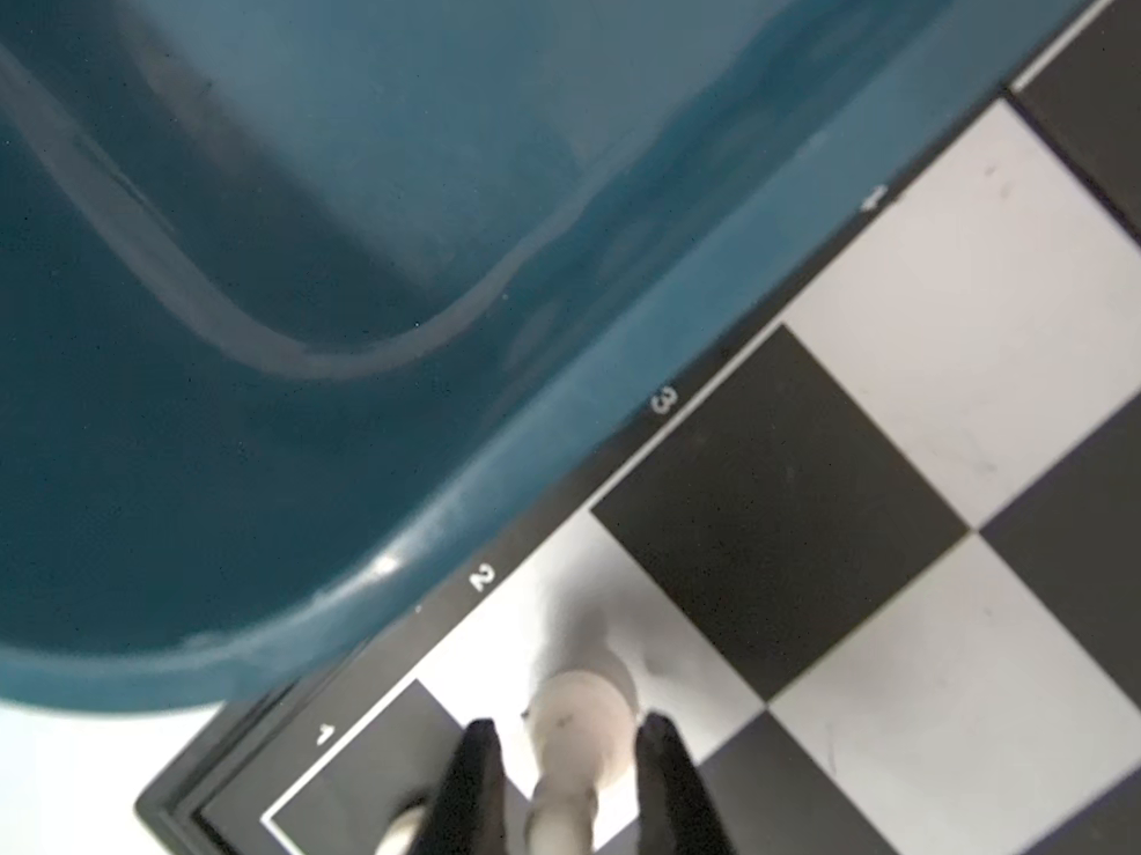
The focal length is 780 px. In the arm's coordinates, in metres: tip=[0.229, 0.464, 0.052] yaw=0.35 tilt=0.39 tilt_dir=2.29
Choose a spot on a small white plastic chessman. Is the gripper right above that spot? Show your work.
Small white plastic chessman: pixel (579, 708)
Going straight down, the gripper lands at: (556, 741)
Gap right in the image: about 0.002 m
Gap up in the image: about 0.000 m
Image right, in the arm's axes = (cos(yaw), sin(yaw)) = (cos(0.35), sin(0.35)) = (0.939, 0.343)
Image up, in the arm's axes = (-sin(yaw), cos(yaw)) = (-0.343, 0.939)
Move = gap right * image right + gap up * image up = 0.002 * (0.939, 0.343) + 0.000 * (-0.343, 0.939) = (0.002, 0.001) m
Target = tip + move = (0.229, 0.464) + (0.002, 0.001) = (0.231, 0.465) m
Length of the move = sqrt(0.002^2 + 0.001^2) = 0.002 m
Lined up (within 0.02 m)? 0.002 < 0.02, so yes
